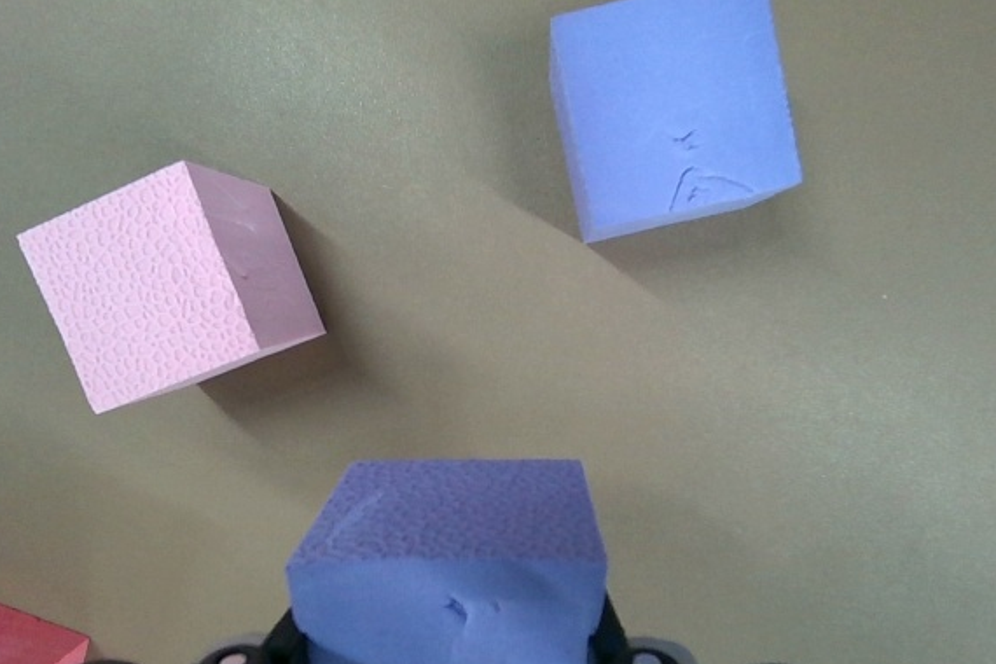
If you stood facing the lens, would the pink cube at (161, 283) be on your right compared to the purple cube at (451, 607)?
yes

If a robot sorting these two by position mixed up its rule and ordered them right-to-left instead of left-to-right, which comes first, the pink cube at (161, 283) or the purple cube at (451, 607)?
the purple cube

